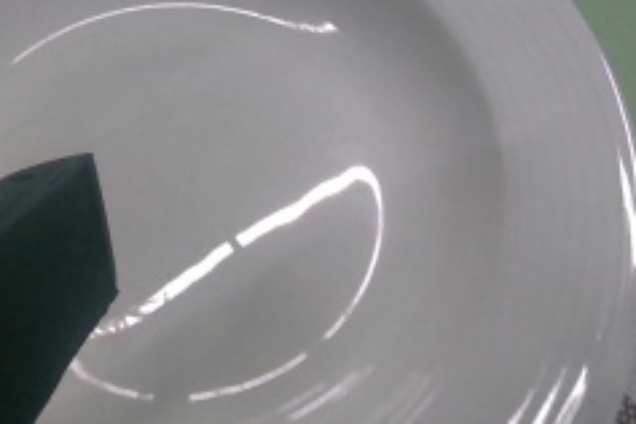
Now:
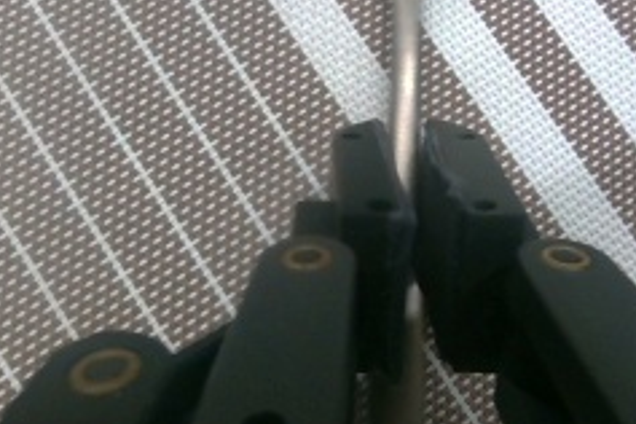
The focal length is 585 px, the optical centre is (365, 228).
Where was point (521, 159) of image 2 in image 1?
out of view
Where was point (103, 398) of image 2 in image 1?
on the gripper
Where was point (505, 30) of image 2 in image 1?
out of view
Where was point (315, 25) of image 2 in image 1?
out of view
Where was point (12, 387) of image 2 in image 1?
out of view
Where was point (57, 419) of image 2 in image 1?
on the gripper
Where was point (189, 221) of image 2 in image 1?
out of view
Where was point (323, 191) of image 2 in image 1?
out of view
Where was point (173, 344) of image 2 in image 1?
out of view
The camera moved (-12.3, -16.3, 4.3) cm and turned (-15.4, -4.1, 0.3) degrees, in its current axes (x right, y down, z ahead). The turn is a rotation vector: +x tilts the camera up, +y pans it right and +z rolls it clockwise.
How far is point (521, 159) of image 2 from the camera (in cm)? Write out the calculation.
In image 1: out of view, so can't triangulate
Depth by eye ≈ 11.1 cm
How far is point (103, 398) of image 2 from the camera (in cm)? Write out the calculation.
In image 1: it moves with the camera, so can't triangulate
Depth by eye ≈ 5.9 cm
